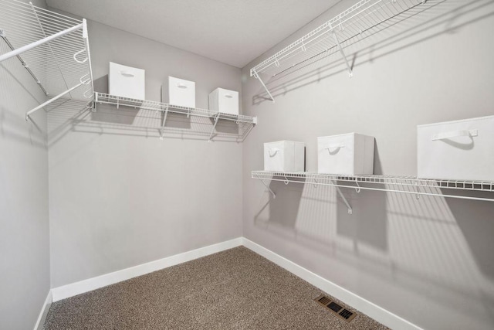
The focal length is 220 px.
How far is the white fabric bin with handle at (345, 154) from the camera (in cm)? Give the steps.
Opposite edges: (317, 154), (374, 154)
Real span ≈ 38.1 cm
Span in pixels = 374 - 317 = 57 px
Depth = focal length · real span / span in pixels = 220 · 38.1 / 57 = 147.1 cm
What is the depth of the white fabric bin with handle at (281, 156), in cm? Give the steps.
Opposite edges: (263, 156), (305, 156)
Real span ≈ 37.4 cm
Span in pixels = 305 - 263 = 42 px
Depth = focal length · real span / span in pixels = 220 · 37.4 / 42 = 195.9 cm
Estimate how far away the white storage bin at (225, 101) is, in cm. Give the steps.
Opposite edges: (208, 102), (239, 102)
Real span ≈ 34.7 cm
Span in pixels = 239 - 208 = 31 px
Depth = focal length · real span / span in pixels = 220 · 34.7 / 31 = 246.3 cm
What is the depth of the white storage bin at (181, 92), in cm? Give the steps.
Opposite edges: (181, 78), (181, 106)
Real span ≈ 27.4 cm
Span in pixels = 106 - 78 = 28 px
Depth = focal length · real span / span in pixels = 220 · 27.4 / 28 = 215.3 cm
